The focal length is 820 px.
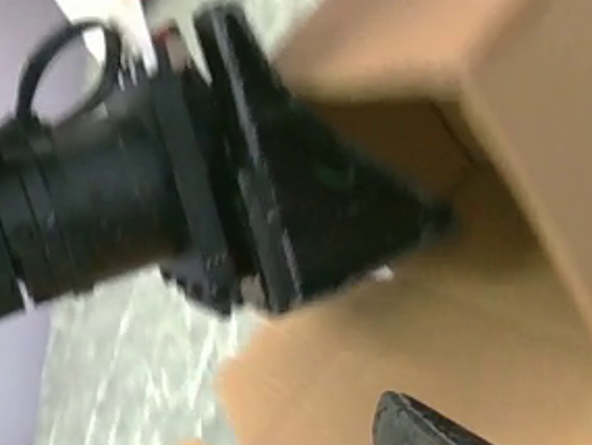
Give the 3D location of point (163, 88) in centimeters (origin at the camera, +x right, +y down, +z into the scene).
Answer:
(-4.1, -4.0, 25.0)

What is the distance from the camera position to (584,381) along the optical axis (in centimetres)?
26.2

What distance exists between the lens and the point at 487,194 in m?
0.340

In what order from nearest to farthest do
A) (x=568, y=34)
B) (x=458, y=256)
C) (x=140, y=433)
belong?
(x=568, y=34) < (x=458, y=256) < (x=140, y=433)

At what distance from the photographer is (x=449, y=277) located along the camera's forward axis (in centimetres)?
32.6

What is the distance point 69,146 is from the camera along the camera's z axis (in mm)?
256

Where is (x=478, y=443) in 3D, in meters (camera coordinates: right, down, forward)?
(0.026, 0.032, 0.119)

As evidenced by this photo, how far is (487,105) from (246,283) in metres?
0.106

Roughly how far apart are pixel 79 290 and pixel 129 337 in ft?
1.156

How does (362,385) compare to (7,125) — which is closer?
(7,125)

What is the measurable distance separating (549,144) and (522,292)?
0.322 feet

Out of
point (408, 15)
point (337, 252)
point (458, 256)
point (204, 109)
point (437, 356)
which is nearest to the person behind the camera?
point (408, 15)

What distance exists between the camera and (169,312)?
566 millimetres

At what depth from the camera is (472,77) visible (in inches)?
7.83

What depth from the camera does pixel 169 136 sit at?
0.253 meters

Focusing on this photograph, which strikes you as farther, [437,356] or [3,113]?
[3,113]

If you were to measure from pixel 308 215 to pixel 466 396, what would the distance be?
83 millimetres

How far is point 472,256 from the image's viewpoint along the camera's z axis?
0.326 metres

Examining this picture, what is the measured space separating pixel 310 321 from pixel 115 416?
300 mm

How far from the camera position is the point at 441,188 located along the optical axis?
347 millimetres

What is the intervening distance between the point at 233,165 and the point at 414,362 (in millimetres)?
106

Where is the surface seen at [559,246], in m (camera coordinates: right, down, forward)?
(0.067, 0.007, 0.223)

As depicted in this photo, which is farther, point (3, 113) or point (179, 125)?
point (3, 113)
